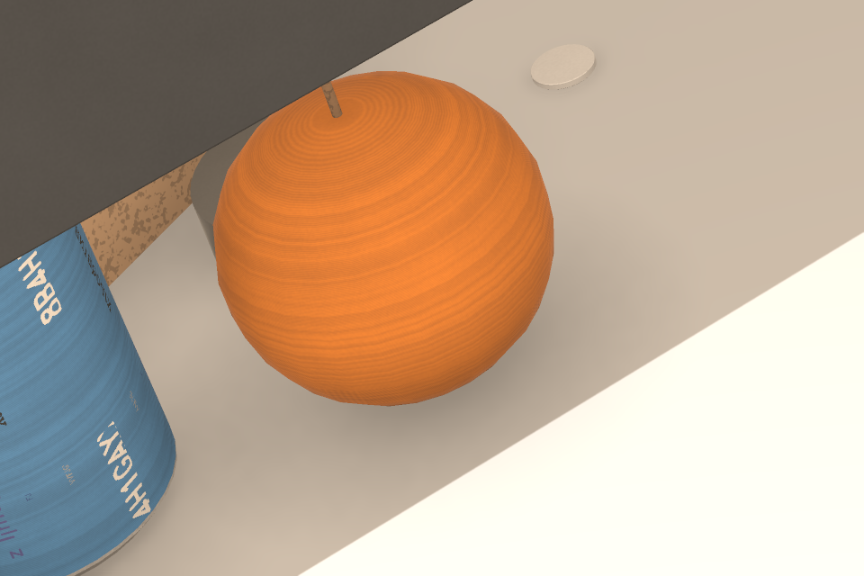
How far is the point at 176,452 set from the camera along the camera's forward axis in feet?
2.767

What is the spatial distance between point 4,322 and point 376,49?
0.135 m

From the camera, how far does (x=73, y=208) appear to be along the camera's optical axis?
2.182 feet

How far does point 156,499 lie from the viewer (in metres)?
0.821

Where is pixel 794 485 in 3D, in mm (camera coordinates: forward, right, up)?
(769, 83, -45)

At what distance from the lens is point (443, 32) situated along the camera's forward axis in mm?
958

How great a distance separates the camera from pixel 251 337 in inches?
31.93

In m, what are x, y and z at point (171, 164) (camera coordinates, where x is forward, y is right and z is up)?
(0.672, -0.052, 0.025)

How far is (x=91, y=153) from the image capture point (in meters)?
0.661

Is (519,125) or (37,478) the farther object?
(519,125)

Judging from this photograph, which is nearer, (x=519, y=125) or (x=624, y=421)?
(x=624, y=421)

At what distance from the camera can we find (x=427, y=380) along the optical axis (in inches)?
31.55

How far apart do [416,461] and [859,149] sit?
0.473 feet

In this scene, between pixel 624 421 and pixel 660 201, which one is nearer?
pixel 624 421

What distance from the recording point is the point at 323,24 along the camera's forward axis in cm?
67.5

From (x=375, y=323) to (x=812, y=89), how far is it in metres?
0.163

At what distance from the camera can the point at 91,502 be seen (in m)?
0.804

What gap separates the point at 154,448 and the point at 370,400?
55mm

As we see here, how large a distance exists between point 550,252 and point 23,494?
139 mm

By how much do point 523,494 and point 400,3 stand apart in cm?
15.7

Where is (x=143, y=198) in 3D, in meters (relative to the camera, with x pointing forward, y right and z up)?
(0.912, -0.078, 0.024)
